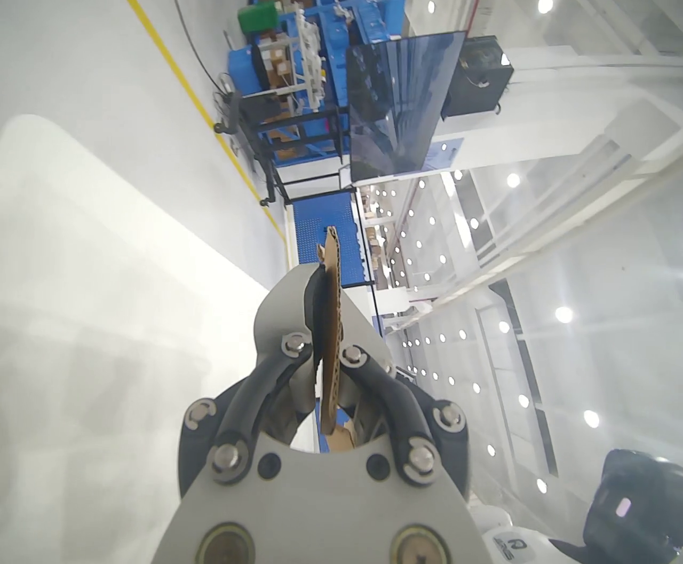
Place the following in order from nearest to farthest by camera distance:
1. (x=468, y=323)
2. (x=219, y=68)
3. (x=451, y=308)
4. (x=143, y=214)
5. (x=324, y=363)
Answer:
1. (x=324, y=363)
2. (x=143, y=214)
3. (x=219, y=68)
4. (x=468, y=323)
5. (x=451, y=308)

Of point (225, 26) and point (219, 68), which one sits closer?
point (219, 68)

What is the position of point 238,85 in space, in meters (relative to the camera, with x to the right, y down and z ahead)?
(-0.852, -1.953, 2.394)

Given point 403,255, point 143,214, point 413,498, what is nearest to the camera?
point 413,498

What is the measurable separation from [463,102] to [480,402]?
5.701 meters

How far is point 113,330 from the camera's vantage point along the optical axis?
187 mm

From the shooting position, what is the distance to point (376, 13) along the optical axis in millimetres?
3041

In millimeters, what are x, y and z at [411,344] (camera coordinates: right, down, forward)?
(2496, 1684, 7450)

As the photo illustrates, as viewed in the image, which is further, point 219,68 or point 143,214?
point 219,68

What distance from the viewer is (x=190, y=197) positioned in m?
1.438

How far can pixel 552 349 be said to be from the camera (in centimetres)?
395.2

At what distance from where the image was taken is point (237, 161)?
7.407 feet

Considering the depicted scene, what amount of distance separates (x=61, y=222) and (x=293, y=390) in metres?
0.191

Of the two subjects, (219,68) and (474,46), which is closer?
(219,68)

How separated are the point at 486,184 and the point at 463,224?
84.2 cm

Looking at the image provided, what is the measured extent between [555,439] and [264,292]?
18.455ft

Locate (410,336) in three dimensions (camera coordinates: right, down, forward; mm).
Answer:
(2487, 1479, 7524)

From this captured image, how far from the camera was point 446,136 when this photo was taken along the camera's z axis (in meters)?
3.183

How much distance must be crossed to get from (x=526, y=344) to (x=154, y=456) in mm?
5720

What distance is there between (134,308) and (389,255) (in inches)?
281.93

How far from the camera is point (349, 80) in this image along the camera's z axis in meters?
1.866

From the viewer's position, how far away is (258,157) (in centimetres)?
248.6

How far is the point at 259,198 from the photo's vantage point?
2739 mm
